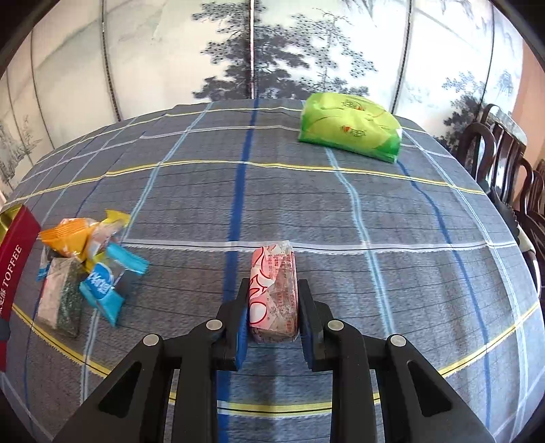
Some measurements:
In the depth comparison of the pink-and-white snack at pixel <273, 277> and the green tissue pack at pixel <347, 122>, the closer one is the pink-and-white snack.
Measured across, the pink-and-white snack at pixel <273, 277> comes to twenty-three millimetres.
